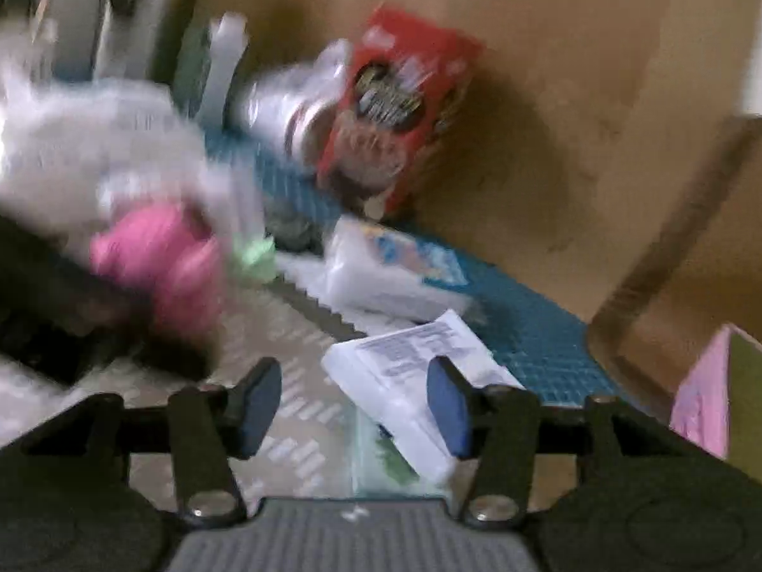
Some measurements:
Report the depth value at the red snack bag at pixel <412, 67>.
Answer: 36.0 centimetres
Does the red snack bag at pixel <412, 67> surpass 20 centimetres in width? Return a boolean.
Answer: False
